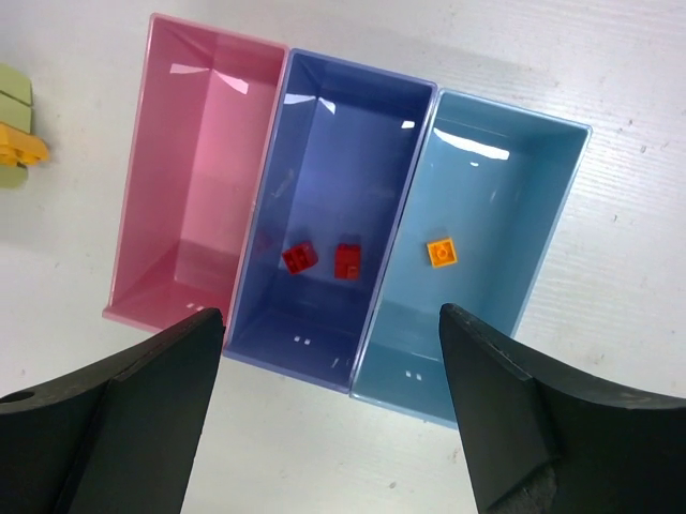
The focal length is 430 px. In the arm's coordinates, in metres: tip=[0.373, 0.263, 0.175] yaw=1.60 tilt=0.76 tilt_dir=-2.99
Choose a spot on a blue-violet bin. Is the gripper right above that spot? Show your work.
Blue-violet bin: at (343, 139)
Going straight down, the gripper lands at: (360, 266)
Offset right in the image ≈ -0.011 m
Offset up in the image ≈ 0.082 m
Image right, in the arm's axes = (cos(yaw), sin(yaw)) = (cos(1.60), sin(1.60)) = (-0.029, 1.000)
Image up, in the arm's axes = (-sin(yaw), cos(yaw)) = (-1.000, -0.029)
Move = offset right × image right + offset up × image up = -0.011 × (-0.029, 1.000) + 0.082 × (-1.000, -0.029) = (-0.082, -0.013) m
Goal = tip + move = (0.373, 0.263) + (-0.082, -0.013) = (0.291, 0.250) m
Distance to move = √((-0.082)² + (-0.013)²) = 0.083 m
Lined up (within 0.02 m)? 0.083 ≥ 0.02, so no
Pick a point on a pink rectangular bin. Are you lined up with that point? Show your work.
Pink rectangular bin: at (188, 182)
Going straight down, the gripper lands at: (360, 266)
Offset right in the image ≈ -0.118 m
Offset up in the image ≈ 0.057 m
Image right, in the arm's axes = (cos(yaw), sin(yaw)) = (cos(1.60), sin(1.60)) = (-0.029, 1.000)
Image up, in the arm's axes = (-sin(yaw), cos(yaw)) = (-1.000, -0.029)
Move = offset right × image right + offset up × image up = -0.118 × (-0.029, 1.000) + 0.057 × (-1.000, -0.029) = (-0.054, -0.120) m
Goal = tip + move = (0.373, 0.263) + (-0.054, -0.120) = (0.319, 0.143) m
Distance to move = √((-0.054)² + (-0.120)²) = 0.132 m
Lined up (within 0.02 m)? 0.132 ≥ 0.02, so no
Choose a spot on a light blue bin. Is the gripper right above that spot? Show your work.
Light blue bin: at (504, 182)
Going straight down, the gripper lands at: (360, 266)
Offset right in the image ≈ 0.092 m
Offset up in the image ≈ 0.053 m
Image right, in the arm's axes = (cos(yaw), sin(yaw)) = (cos(1.60), sin(1.60)) = (-0.029, 1.000)
Image up, in the arm's axes = (-sin(yaw), cos(yaw)) = (-1.000, -0.029)
Move = offset right × image right + offset up × image up = 0.092 × (-0.029, 1.000) + 0.053 × (-1.000, -0.029) = (-0.056, 0.090) m
Goal = tip + move = (0.373, 0.263) + (-0.056, 0.090) = (0.317, 0.353) m
Distance to move = √((-0.056)² + 0.090²) = 0.106 m
Lined up (within 0.02 m)? 0.106 ≥ 0.02, so no
